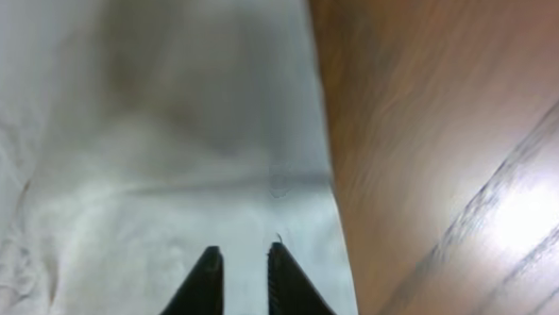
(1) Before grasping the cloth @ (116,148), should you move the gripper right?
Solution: No
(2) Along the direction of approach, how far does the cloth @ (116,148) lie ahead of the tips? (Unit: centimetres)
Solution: 5.8 cm
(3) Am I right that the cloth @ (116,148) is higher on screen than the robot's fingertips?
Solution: Yes
